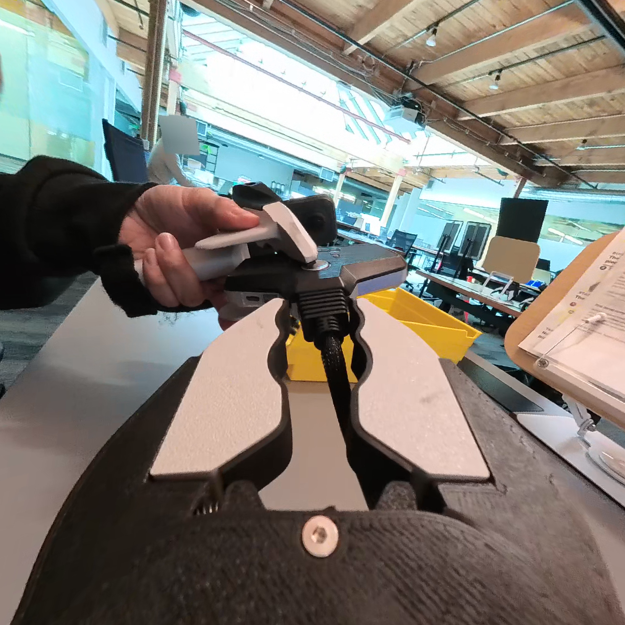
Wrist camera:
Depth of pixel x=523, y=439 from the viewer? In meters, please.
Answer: Roughly 0.395 meters.
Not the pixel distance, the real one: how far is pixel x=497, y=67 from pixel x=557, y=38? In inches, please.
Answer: About 54.7 inches apart.
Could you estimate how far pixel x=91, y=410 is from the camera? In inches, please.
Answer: Close to 9.8 inches.
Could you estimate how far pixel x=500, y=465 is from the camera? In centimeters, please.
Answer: Pixel x=500, y=465 sits about 6.2 centimeters away.
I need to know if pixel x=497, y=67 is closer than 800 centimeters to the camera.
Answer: Yes
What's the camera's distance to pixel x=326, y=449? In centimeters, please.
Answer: Looks like 28.0 centimeters.
